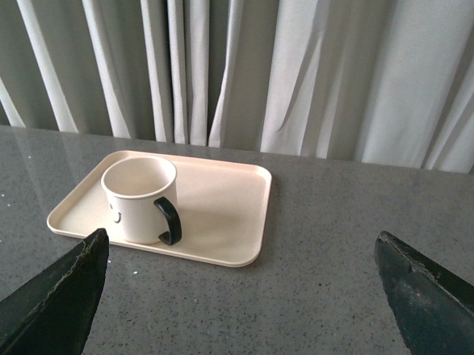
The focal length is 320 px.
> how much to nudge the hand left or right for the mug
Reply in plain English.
It comes to 4.7 inches to the left.
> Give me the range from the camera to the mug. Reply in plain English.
Depth: 18.4 inches.
